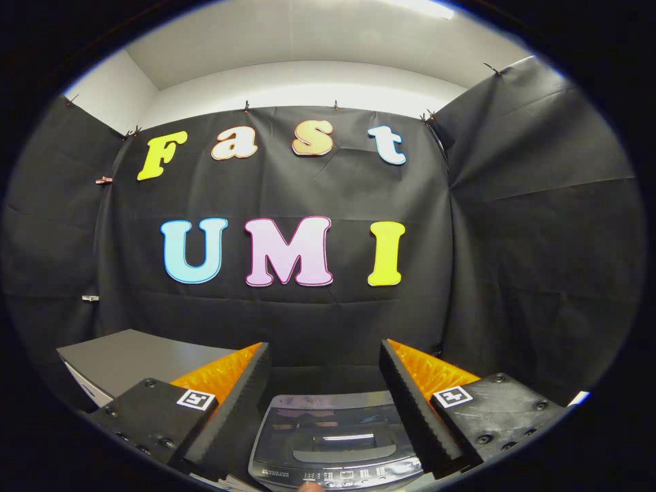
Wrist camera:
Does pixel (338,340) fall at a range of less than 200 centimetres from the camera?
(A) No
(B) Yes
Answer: B
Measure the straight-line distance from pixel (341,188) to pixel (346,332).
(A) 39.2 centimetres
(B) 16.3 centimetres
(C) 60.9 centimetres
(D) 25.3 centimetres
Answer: C
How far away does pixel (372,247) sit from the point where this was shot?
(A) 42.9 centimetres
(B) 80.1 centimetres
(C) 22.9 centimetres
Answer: B
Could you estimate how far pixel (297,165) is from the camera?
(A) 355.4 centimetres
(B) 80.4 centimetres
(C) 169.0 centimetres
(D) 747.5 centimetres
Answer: B
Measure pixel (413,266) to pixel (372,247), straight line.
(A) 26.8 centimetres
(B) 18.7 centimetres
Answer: B
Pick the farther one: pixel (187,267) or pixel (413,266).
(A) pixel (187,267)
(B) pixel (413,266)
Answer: B
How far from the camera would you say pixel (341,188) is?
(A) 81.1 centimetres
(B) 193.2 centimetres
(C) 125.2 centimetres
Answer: A
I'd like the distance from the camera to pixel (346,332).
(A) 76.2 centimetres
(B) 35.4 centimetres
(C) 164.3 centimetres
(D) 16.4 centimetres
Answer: A
